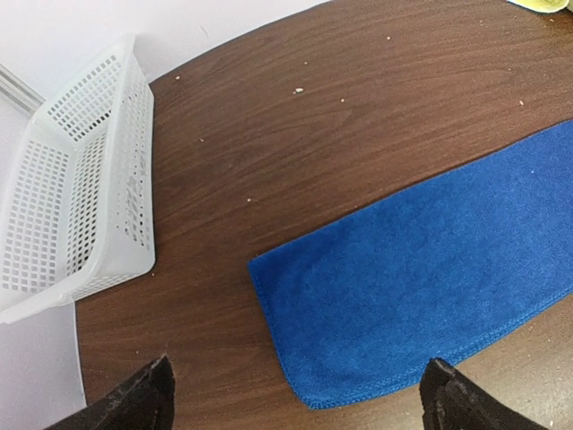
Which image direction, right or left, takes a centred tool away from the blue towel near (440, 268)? left
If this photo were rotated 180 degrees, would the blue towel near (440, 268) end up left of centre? yes
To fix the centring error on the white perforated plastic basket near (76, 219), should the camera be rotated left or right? left
